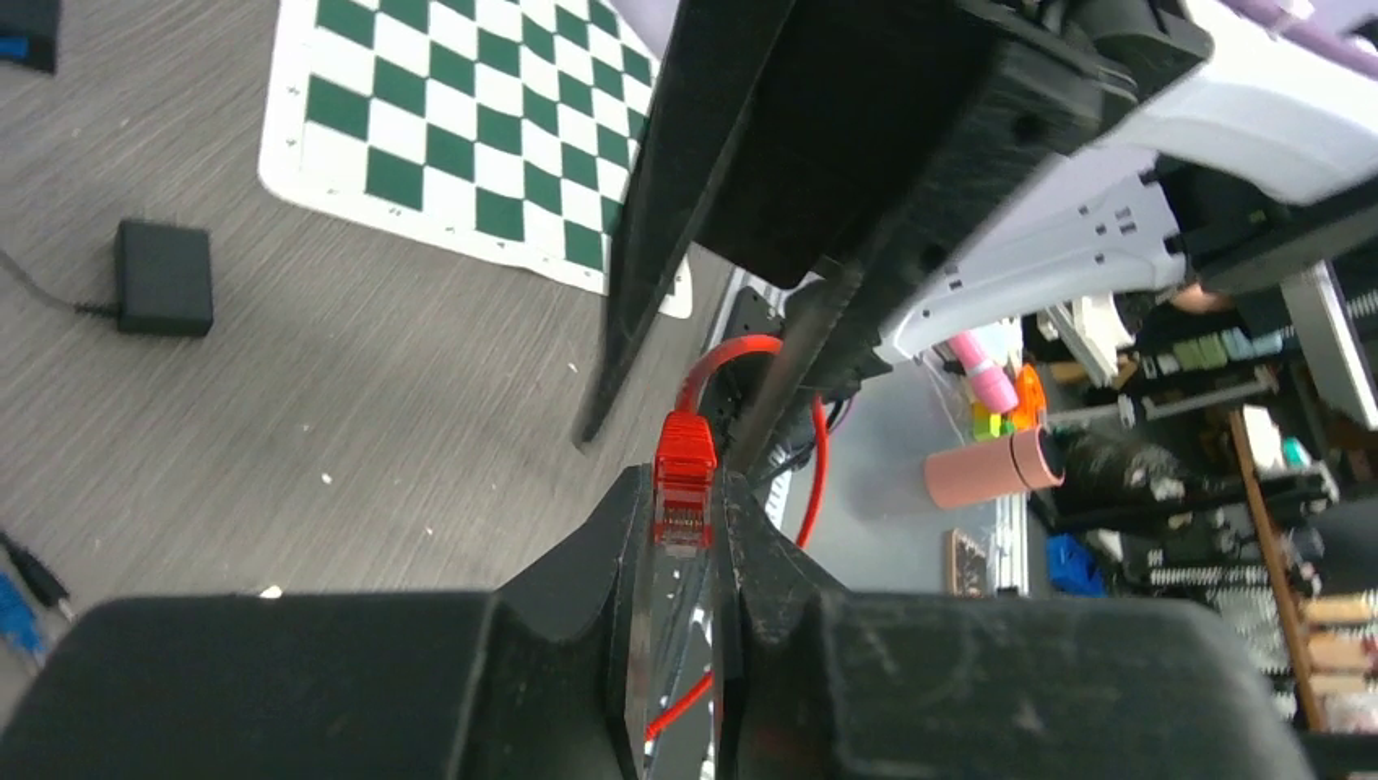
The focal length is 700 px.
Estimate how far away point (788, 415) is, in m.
0.170
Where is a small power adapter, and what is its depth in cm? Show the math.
Location: (164, 299)
Edges: (163, 225), (163, 335)
Size in the image = 335 - 225 = 110 px
Physical size ≈ 5.3 cm
Distance = focal length * physical size / size in the image = 700 * 5.3 / 110 = 33.7 cm
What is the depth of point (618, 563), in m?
0.090
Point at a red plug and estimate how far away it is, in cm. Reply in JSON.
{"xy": [686, 455], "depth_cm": 15.0}
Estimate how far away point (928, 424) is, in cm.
85.8
